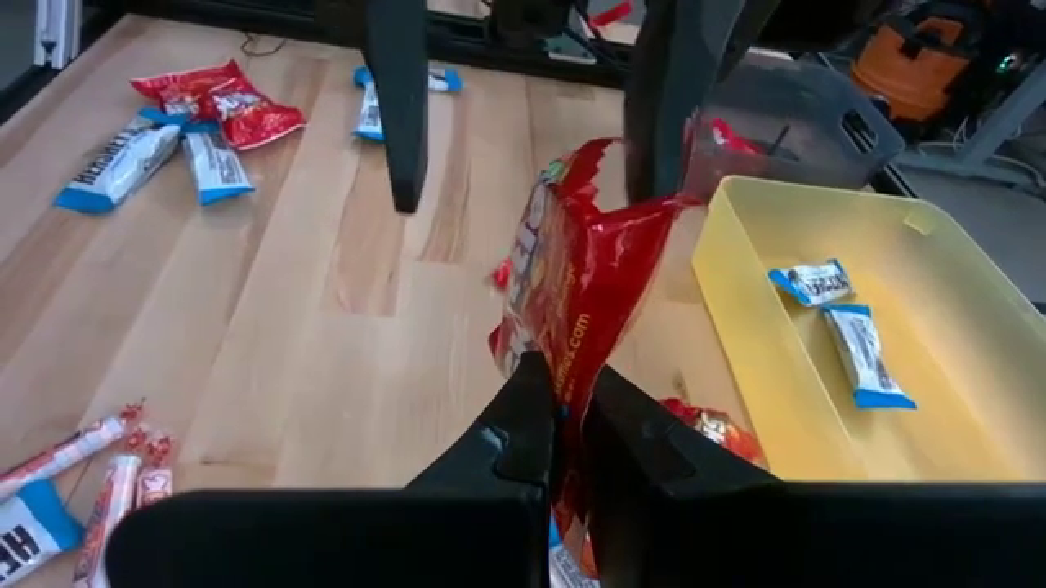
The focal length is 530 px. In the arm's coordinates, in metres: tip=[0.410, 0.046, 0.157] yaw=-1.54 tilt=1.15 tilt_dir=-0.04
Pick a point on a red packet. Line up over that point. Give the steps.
Red packet: pixel (564, 327)
Where the gripper would land: (571, 381)
Gap right in the picture ≈ -0.008 m
Gap up in the picture ≈ -0.009 m (as if seen from straight overhead; perspective puts the point's pixel above the landing spot)
Picture right, in the arm's axes = (cos(yaw), sin(yaw)) = (cos(-1.54), sin(-1.54)) = (0.031, -1.000)
Picture up, in the arm's axes = (-sin(yaw), cos(yaw)) = (1.000, 0.031)
Move = gap right × picture right + gap up × picture up = -0.008 × (0.031, -1.000) + (-0.009) × (1.000, 0.031) = (-0.009, 0.008) m
Goal = tip + move = (0.410, 0.046) + (-0.009, 0.008) = (0.401, 0.054) m
Length of the move = √((-0.009)² + 0.008²) = 0.012 m
Lined up to begin with (within 0.02 m)? 0.012 < 0.02, so yes
